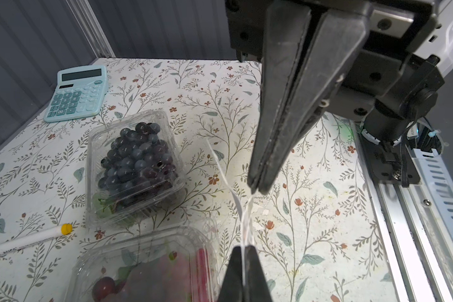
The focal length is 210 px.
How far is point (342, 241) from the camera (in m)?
0.291
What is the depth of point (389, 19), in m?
0.100
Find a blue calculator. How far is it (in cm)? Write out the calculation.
Location: (81, 89)
Opposite edges: (53, 96), (107, 88)
Size in the image = √((107 − 53)² + (96 − 88)²) = 55 px
Physical size ≈ 12.7 cm
Depth = focal length × physical size ÷ size in the image = 210 × 12.7 ÷ 55 = 48.5 cm
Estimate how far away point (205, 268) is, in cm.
24.7
